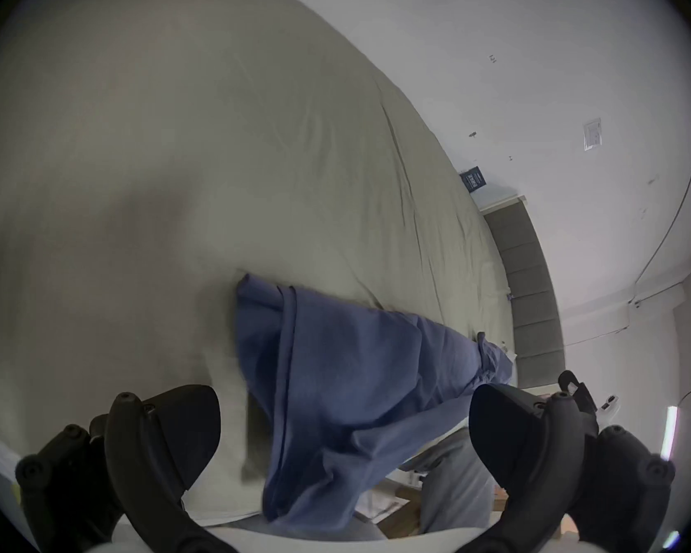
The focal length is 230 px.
Prompt: Which of these is closer to the viewer: the spot at pixel x=268, y=127 or the spot at pixel x=400, y=118? Tell me briefly.
Response: Should be the spot at pixel x=268, y=127.

Prompt: The spot at pixel x=354, y=165 from the spot at pixel x=400, y=118, distance? Tell me briefly.
Response: Looks like 44.2 cm.

Prompt: What's the range from the camera to the spot at pixel x=443, y=189? Tell me briefly.
Response: The depth is 64.7 cm.

Prompt: The spot at pixel x=524, y=225 and the spot at pixel x=246, y=193: distance? Tell me briefly.
Response: Looks like 150.9 cm.

